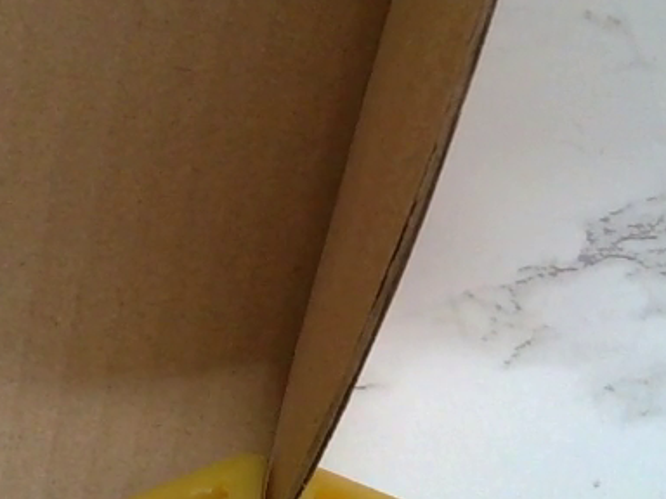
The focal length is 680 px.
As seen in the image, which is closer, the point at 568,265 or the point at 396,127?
the point at 396,127

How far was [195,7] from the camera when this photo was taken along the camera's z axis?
0.317 ft

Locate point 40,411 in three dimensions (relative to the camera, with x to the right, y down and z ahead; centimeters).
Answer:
(-4.6, 2.6, 10.5)

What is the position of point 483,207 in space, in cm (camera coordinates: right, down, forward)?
(2.6, -0.8, 12.3)

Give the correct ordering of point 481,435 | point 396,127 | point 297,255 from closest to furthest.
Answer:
1. point 396,127
2. point 297,255
3. point 481,435

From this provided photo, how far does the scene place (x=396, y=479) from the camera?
13.3cm

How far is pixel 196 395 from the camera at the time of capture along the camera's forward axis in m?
0.11

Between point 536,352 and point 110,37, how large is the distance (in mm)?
96

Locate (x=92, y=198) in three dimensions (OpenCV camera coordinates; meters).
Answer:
(-0.036, -0.008, 0.099)

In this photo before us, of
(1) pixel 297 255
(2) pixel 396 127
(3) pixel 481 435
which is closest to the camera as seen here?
(2) pixel 396 127

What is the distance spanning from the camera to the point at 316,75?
0.11m

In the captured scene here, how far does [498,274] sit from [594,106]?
0.112 ft

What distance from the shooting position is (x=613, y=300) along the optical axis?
139 mm

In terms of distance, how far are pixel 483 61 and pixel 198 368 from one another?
0.228 ft

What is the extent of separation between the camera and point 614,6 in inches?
4.76

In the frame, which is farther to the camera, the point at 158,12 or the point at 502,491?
the point at 502,491

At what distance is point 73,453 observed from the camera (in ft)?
0.36

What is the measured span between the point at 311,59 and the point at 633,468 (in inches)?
4.45

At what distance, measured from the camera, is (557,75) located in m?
0.12

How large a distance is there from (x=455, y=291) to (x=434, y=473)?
37 millimetres

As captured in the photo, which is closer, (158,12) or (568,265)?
(158,12)

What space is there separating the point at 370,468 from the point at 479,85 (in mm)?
72

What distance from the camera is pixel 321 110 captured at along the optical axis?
0.11m
